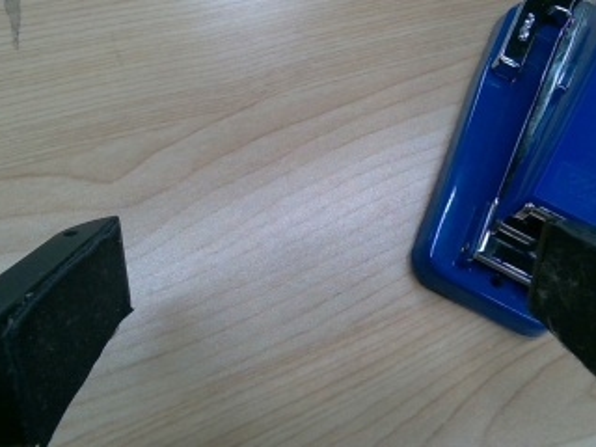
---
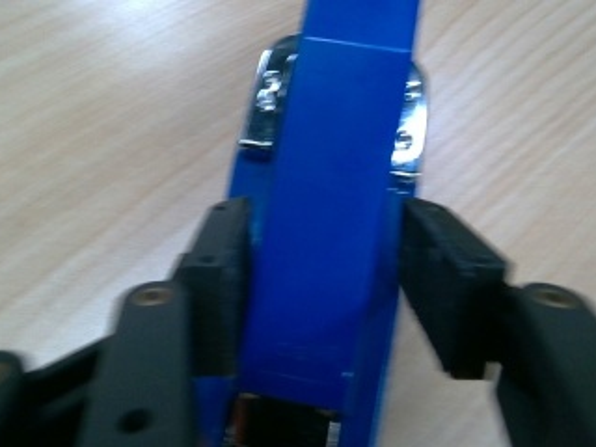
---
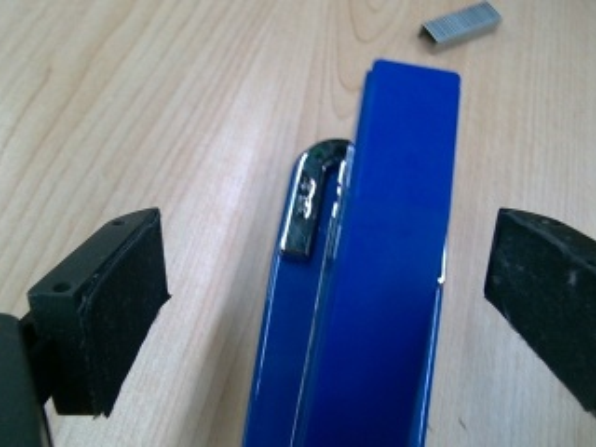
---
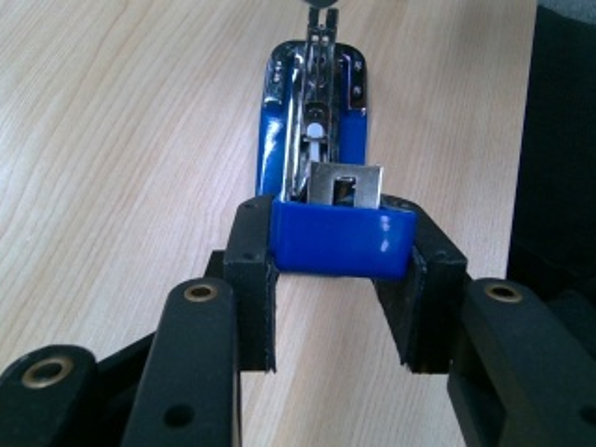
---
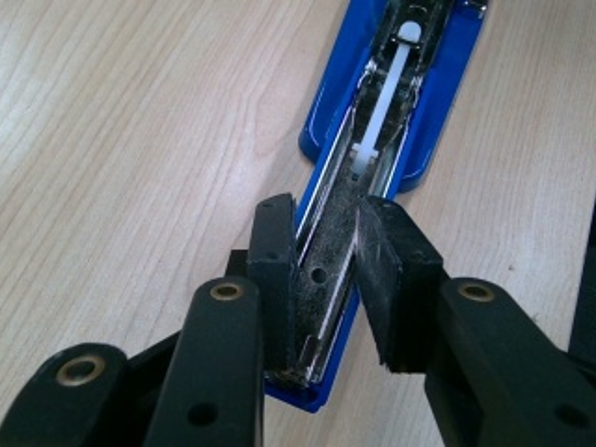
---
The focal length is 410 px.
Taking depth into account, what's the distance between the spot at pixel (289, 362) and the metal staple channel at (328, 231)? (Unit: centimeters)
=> It comes to 3.9 cm.
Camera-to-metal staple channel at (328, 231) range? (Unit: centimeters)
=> Approximately 10.8 cm.
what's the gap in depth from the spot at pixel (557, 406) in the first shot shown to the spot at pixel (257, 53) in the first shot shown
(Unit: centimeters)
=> by 3.4 cm
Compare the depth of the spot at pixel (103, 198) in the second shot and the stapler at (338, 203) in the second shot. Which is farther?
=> The spot at pixel (103, 198) in the second shot.
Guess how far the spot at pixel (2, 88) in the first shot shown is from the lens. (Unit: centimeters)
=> The spot at pixel (2, 88) in the first shot shown sits about 15.0 cm away.
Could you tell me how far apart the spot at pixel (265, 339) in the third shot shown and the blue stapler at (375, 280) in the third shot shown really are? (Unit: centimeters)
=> They're about 4.7 cm apart.
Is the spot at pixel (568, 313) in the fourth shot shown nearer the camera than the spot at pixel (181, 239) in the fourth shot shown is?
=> nope
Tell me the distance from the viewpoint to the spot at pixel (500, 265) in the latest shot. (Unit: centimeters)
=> The depth is 14.9 cm.
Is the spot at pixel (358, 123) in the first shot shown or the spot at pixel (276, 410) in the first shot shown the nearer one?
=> The spot at pixel (276, 410) in the first shot shown is closer to the camera.
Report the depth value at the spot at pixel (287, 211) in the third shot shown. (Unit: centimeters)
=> I'd estimate 13.5 cm.
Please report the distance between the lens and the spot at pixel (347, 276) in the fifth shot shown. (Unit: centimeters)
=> I'd say 10.3 cm.
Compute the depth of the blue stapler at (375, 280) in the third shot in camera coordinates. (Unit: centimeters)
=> Approximately 9.4 cm.
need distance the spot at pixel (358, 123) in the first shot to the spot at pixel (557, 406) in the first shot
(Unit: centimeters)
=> About 11.7 cm apart.
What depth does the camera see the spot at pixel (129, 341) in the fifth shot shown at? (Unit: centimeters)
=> It's about 13.4 cm away.
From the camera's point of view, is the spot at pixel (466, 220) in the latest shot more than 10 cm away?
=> yep
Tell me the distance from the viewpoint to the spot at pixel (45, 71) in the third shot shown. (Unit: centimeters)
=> I'd say 17.4 cm.
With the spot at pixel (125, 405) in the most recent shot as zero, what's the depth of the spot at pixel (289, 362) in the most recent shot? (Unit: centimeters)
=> The spot at pixel (289, 362) in the most recent shot is 2.2 cm farther back.
